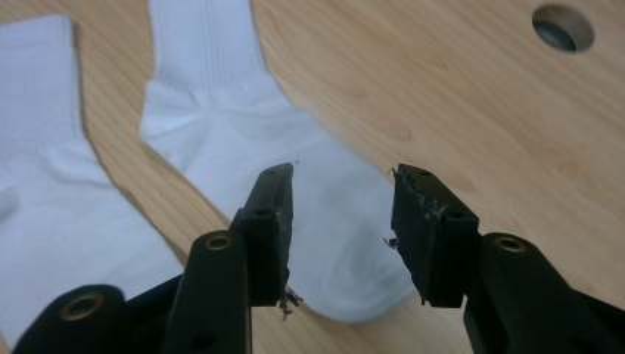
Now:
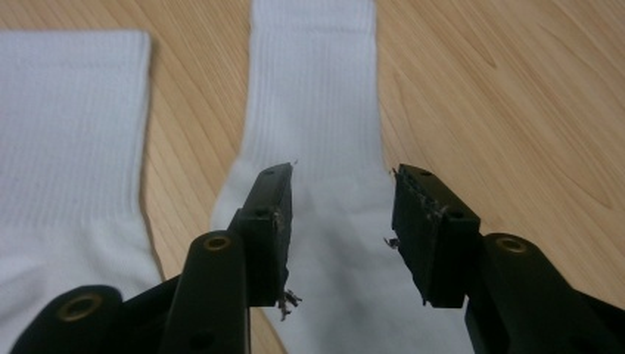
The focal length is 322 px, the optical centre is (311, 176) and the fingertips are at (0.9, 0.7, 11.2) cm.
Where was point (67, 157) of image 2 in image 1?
[19, 111]
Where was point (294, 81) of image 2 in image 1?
[188, 27]
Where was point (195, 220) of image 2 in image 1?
[129, 137]
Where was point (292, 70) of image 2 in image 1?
[185, 20]
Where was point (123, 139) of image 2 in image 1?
[61, 91]
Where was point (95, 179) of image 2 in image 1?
[44, 122]
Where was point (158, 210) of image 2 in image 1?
[99, 135]
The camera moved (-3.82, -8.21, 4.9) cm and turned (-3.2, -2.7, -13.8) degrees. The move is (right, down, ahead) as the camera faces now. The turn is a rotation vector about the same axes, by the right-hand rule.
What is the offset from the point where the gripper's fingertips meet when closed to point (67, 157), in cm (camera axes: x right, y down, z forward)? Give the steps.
In image 1: (19, 111)
Lens distortion: small
Corrected for the turn = (19, 111) rotated by (3.2, 2.7, 13.8) degrees = (66, 30)
Disparity in y = 30 - 157 = -127 px
Pixels from centre = 30 - 176 = -146 px
Depth = (focal length * move down - pixels from centre * move ahead) / disparity = (322 * (-8.21) - (-146) * 4.9) / (-127) = (-2643.62 - (-715.4)) / (-127) = -1928.22 / (-127) = 15.2 cm
Right of the camera: about -11.7 cm
Down from the camera: about -0.9 cm
From the fingertips = (right, down, depth) - fingertips = (-11.7, -0.9, 15.2) - (0.9, 0.7, 11.2) = (-12.6, -1.6, 4.0) cm
Is that point where the fingertips would close? no
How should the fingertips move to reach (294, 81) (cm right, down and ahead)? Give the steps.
In image 1: (188, 27)
Lens distortion: small
Corrected for the turn = (188, 27) rotated by (3.2, 2.7, 13.8) degrees = (243, -17)
Disparity in y = -17 - 81 = -98 px
Pixels from centre = -17 - 176 = -193 px
Depth = (focal length * move down - pixels from centre * move ahead) / disparity = (322 * (-8.21) - (-193) * 4.9) / (-98) = (-2643.62 - (-945.7)) / (-98) = -1697.92 / (-98) = 17.3 cm
Right of the camera = (x - centre x) * depth / focal length = (294 - 311) * 17.3 / 322 = -0.9 cm
Down from the camera = (y - centre y) * depth / focal length = (81 - 176) * 17.3 / 322 = -5.1 cm
From the fingertips = (right, down, depth) - fingertips = (-0.9, -5.1, 17.3) - (0.9, 0.7, 11.2) = (-1.8, -5.8, 6.1) cm
Is that point where the fingertips would close? no
